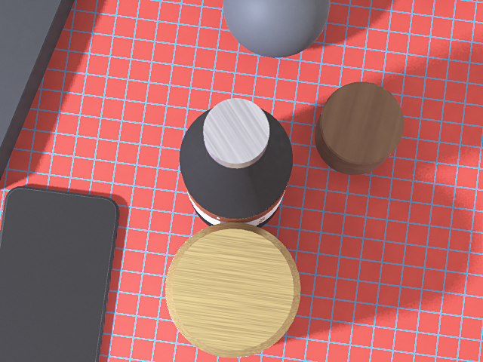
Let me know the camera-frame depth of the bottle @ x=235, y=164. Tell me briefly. Close to 55.8 cm.
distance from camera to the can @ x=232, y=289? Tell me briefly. 67.0 cm from the camera.
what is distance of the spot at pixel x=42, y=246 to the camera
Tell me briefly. 77.4 cm, roughly.
